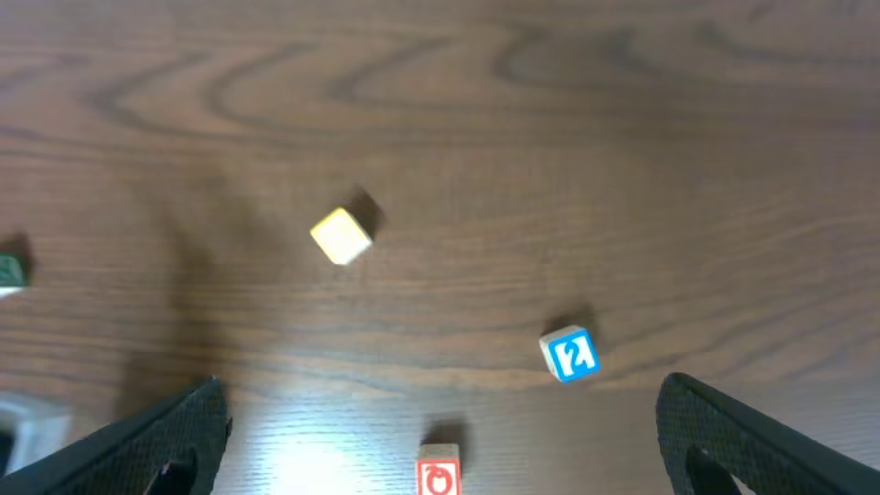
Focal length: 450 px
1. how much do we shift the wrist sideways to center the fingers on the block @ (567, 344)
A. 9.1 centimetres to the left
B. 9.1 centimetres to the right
B.
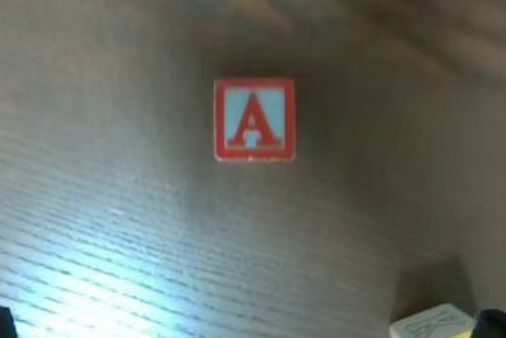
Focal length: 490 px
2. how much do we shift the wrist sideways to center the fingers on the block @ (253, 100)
0.6 centimetres to the right
